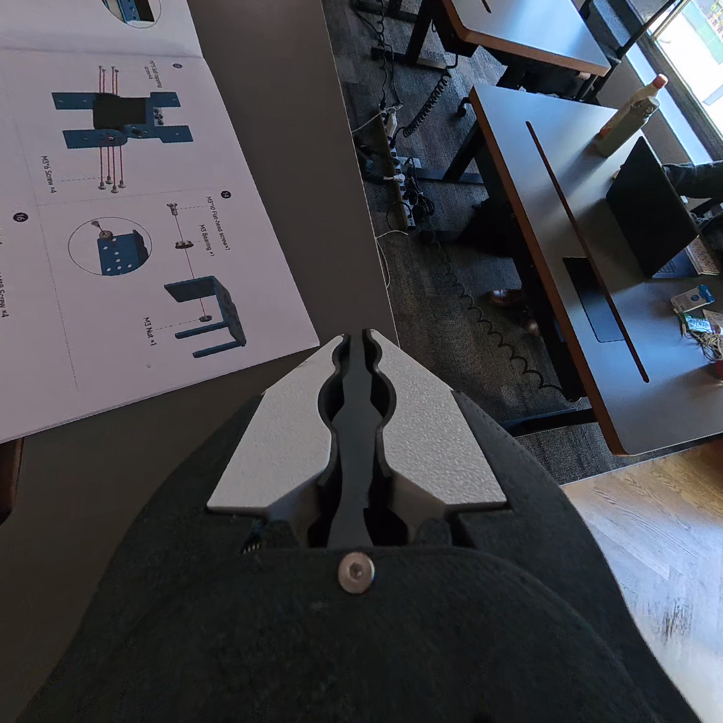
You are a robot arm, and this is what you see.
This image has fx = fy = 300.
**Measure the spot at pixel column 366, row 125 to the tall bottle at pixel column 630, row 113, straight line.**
127.6 cm.

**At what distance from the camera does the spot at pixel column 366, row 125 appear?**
175.3 cm.

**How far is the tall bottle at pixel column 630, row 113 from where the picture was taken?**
97.0 cm.

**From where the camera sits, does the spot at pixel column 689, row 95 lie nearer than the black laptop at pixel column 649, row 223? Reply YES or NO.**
NO.

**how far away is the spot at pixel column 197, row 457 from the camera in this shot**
7.5 cm.

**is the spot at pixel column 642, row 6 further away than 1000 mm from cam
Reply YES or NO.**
YES.

